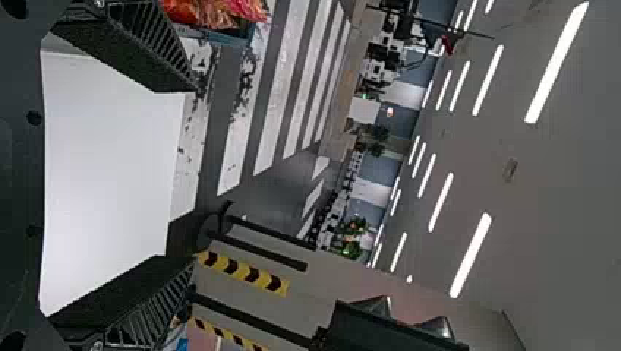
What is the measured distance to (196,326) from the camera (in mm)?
2778

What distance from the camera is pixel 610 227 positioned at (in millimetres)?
2032

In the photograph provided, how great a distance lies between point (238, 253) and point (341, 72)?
4.80 metres

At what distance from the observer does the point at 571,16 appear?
331.7 cm

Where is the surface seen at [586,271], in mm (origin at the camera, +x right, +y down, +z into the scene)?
(1847, 654, 2108)

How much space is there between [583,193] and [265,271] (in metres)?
2.52

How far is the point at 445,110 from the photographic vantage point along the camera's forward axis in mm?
8758

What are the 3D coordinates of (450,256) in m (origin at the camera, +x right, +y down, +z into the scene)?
(2.109, 1.252, 4.776)

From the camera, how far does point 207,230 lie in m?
2.57

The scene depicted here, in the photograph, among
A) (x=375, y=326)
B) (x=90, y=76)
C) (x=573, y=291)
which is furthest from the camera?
(x=573, y=291)

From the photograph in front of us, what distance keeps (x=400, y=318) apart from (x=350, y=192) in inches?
490.92

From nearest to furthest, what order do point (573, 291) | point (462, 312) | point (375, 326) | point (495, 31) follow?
1. point (375, 326)
2. point (573, 291)
3. point (462, 312)
4. point (495, 31)

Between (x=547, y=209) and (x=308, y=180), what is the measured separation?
4.37m

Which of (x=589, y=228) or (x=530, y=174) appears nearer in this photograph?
(x=589, y=228)

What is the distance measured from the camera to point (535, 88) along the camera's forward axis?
3.72 metres

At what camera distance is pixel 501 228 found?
3.45 meters

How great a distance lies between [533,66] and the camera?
394.3cm

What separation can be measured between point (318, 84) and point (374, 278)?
307.4cm

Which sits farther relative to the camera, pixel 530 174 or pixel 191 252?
pixel 530 174

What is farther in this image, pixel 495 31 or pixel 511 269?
pixel 495 31

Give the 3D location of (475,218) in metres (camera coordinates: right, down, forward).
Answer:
(2.224, 0.606, 4.273)

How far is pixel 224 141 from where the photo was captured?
2.48m

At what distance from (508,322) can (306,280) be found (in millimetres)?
1825
